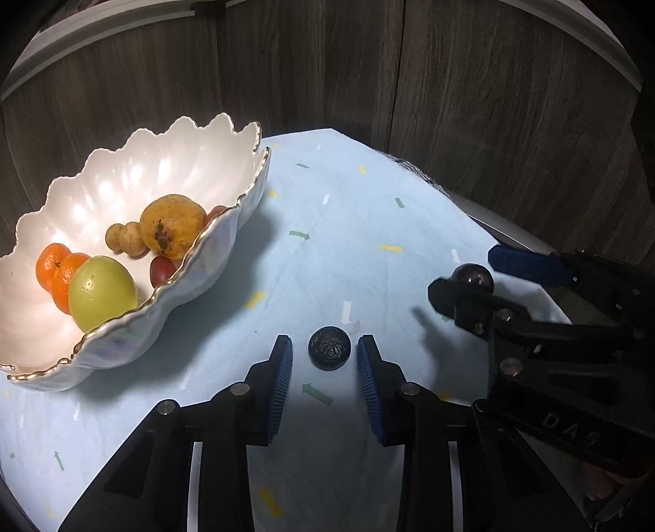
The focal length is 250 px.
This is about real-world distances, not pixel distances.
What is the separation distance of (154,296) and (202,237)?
28 millimetres

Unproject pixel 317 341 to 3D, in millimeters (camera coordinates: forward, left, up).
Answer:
(121, 4, -31)

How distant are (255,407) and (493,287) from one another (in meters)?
0.144

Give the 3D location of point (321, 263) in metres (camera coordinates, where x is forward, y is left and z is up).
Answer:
(0.163, 0.002, 0.009)

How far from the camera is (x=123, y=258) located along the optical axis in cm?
15.7

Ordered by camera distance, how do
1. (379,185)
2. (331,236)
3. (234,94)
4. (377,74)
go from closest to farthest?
(331,236), (379,185), (377,74), (234,94)

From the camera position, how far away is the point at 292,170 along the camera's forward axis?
0.243 metres

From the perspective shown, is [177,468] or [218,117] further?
[218,117]

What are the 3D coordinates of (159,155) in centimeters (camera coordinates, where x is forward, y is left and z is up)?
(20.7, 18.1, 13.4)

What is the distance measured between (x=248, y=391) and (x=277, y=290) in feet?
0.270

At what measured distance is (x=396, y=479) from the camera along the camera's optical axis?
0.273ft

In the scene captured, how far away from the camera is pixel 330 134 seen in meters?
0.304

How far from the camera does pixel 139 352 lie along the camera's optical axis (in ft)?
0.286

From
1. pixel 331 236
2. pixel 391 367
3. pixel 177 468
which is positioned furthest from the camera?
pixel 331 236

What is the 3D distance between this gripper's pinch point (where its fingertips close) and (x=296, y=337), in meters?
0.015

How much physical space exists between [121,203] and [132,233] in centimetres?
11.1

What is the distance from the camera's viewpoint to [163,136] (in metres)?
0.203

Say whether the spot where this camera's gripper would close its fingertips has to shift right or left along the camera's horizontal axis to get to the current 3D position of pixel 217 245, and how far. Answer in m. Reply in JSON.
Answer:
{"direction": "left", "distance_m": 0.044}

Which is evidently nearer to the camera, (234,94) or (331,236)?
(331,236)

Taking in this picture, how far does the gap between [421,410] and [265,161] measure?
5.13 inches

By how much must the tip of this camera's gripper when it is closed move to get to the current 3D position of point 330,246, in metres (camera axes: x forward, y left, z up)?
(0.043, -0.004, 0.056)

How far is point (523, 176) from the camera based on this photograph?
9.26 inches

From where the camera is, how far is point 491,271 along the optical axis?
157mm

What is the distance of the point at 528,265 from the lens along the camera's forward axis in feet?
0.352

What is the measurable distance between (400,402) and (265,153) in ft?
0.431

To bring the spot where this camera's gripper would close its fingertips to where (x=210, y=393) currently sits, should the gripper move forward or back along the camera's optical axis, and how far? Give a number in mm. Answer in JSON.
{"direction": "back", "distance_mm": 22}

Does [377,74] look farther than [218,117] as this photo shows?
Yes
